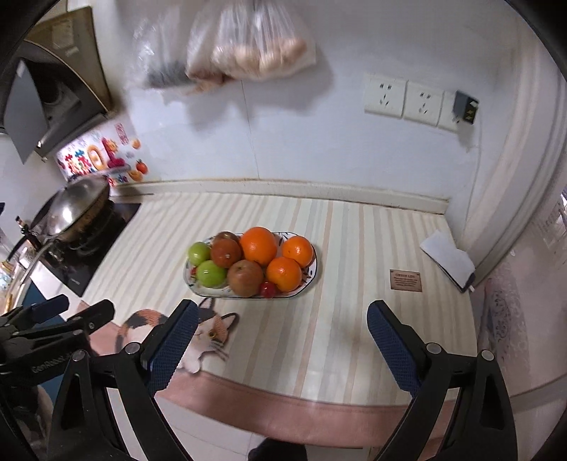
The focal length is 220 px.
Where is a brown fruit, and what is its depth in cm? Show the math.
Location: (245, 276)
Edge pixels: (227, 274), (262, 283)
Apparent size = sqrt((262 - 227)**2 + (283 - 274)**2) = 36 px
Actual size ~ 6.1 cm
Depth = focal length * actual size / apparent size = 220 * 6.1 / 36 = 37.3 cm
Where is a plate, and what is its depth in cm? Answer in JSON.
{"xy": [308, 274], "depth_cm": 41.7}
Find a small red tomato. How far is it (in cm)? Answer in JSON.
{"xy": [268, 290], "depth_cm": 37.1}
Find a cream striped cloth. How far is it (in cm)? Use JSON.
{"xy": [310, 346], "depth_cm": 34.3}
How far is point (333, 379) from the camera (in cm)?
30.0
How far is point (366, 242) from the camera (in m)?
0.481
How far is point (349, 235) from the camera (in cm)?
49.8
